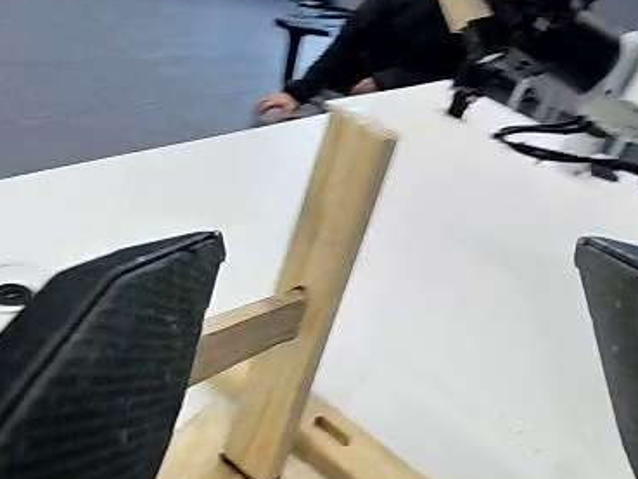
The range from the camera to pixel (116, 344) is 7.2 centimetres.
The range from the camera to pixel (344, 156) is 25.8 centimetres.
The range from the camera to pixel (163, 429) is 8.4 centimetres.
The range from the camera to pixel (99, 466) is 6.9 centimetres.
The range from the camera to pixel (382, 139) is 24.9 centimetres.
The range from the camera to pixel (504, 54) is 35.4 centimetres.
